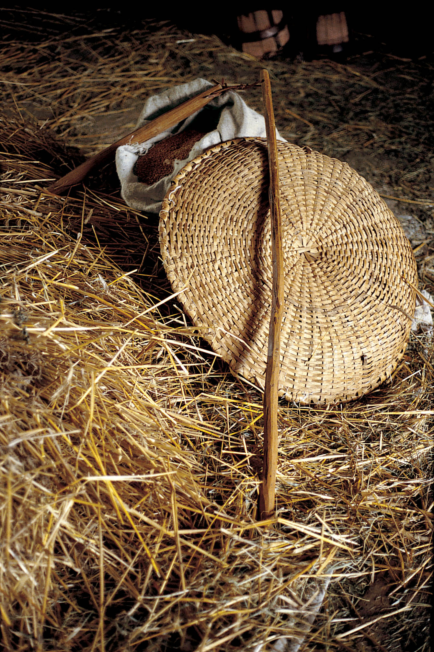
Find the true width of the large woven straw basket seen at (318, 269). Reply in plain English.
Somewhere near 0.61 metres.

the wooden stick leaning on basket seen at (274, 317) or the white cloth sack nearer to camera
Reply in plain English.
The wooden stick leaning on basket, by the look of it.

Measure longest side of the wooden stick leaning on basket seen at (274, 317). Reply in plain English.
Around 0.79 metres, longest side.

